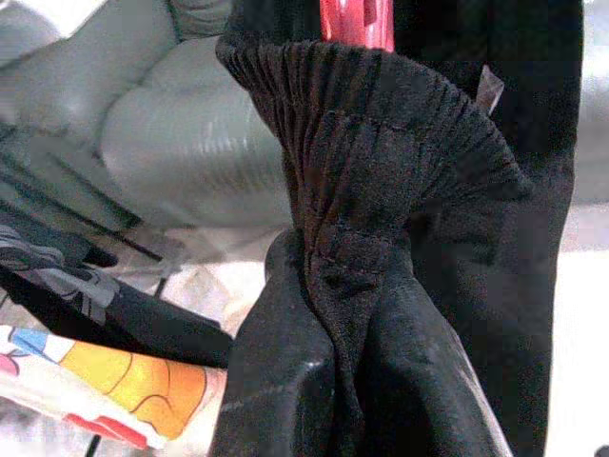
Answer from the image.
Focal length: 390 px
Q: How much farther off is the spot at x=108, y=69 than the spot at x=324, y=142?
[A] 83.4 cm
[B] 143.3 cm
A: [A] 83.4 cm
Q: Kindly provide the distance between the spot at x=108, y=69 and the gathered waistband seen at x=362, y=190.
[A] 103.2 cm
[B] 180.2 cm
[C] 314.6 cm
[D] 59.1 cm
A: [A] 103.2 cm
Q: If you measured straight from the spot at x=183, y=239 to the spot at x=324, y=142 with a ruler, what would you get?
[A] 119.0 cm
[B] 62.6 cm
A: [A] 119.0 cm
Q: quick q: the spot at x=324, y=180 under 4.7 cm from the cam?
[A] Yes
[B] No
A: [B] No
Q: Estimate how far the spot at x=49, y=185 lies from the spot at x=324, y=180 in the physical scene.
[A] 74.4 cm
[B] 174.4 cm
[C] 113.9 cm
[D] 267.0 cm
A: [C] 113.9 cm
